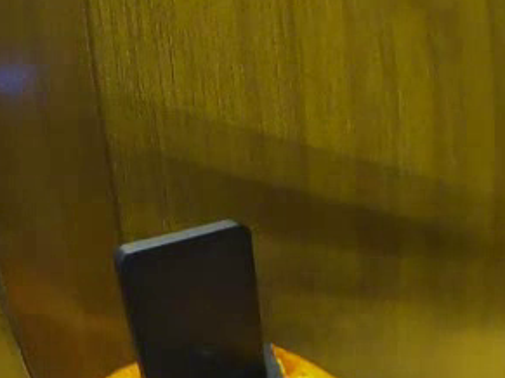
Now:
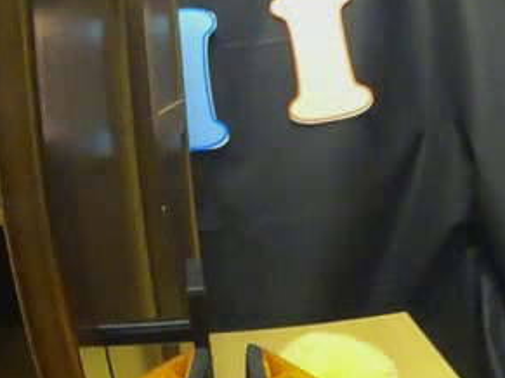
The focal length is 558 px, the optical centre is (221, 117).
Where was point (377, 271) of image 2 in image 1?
out of view
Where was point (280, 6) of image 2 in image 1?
out of view
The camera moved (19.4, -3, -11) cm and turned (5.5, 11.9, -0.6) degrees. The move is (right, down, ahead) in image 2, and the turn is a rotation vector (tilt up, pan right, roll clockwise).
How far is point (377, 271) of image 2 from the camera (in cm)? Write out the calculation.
Match in image 1: out of view, so can't triangulate
Depth ~ 120.1 cm
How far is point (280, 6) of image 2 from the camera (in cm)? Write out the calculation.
Match in image 1: out of view, so can't triangulate
Depth ~ 118.1 cm
